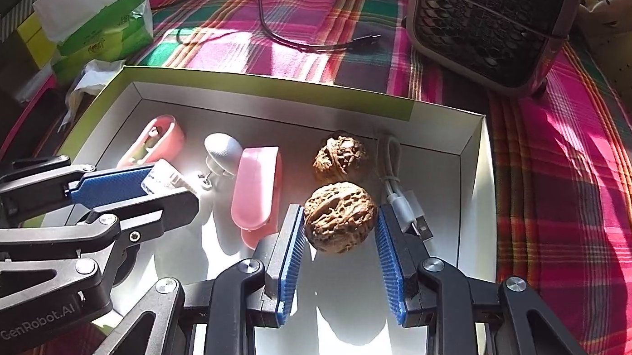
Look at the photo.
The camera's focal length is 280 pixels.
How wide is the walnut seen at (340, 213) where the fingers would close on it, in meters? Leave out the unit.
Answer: 0.029
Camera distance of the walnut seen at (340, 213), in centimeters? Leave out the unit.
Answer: 10.5
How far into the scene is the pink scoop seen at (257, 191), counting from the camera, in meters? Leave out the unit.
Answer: 0.113
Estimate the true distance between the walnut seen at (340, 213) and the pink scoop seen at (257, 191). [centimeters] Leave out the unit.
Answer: 3.7
